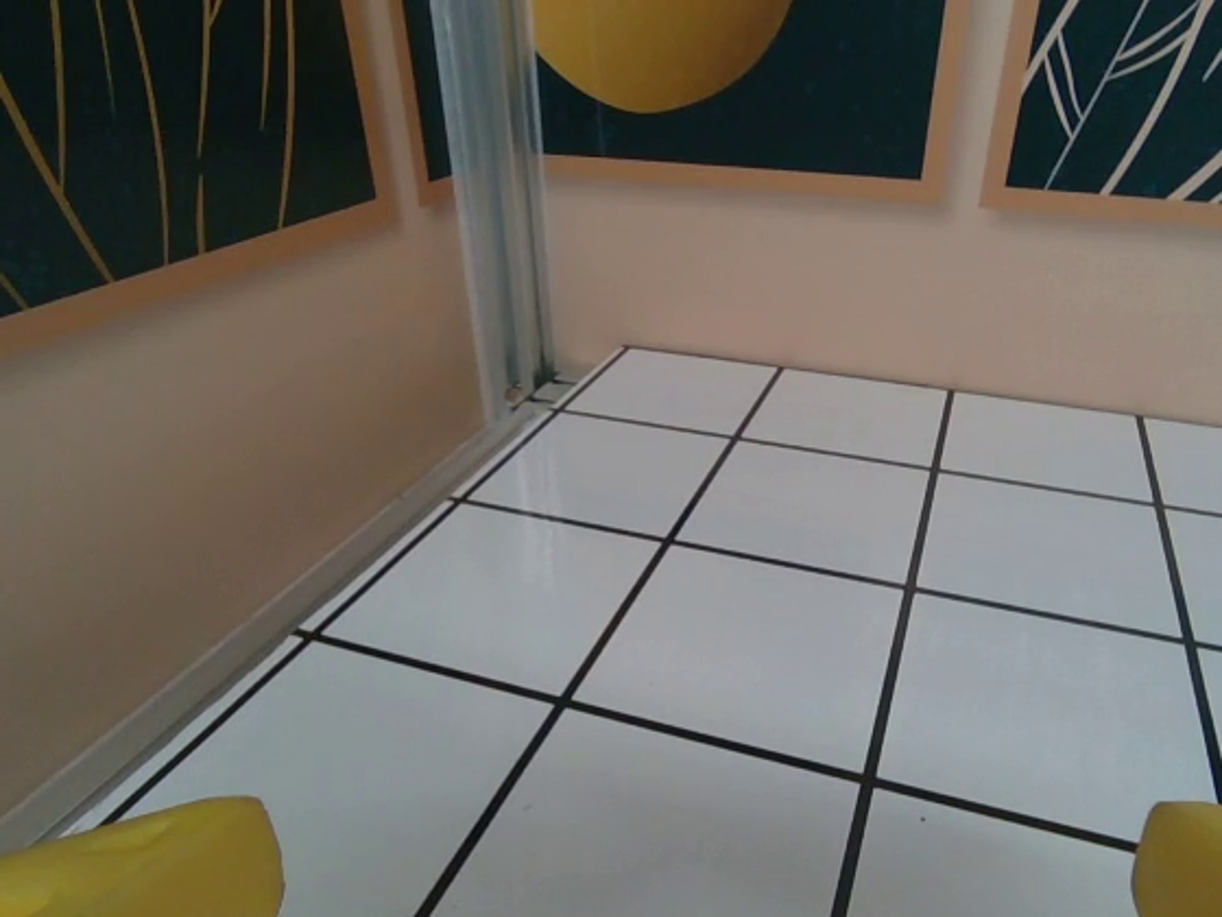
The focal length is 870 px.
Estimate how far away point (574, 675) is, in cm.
29.4
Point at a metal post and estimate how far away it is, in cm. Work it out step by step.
Position in the image: (500, 197)
Endpoints: (458, 213), (543, 204)
Size in pixels = sqrt((543 - 458)^2 + (213 - 204)^2) = 85 px
Actual size: about 5.2 cm
Depth = focal length * actual size / size in pixels = 870 * 5.2 / 85 = 53.2 cm
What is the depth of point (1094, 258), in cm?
43.8
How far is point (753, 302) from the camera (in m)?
0.510
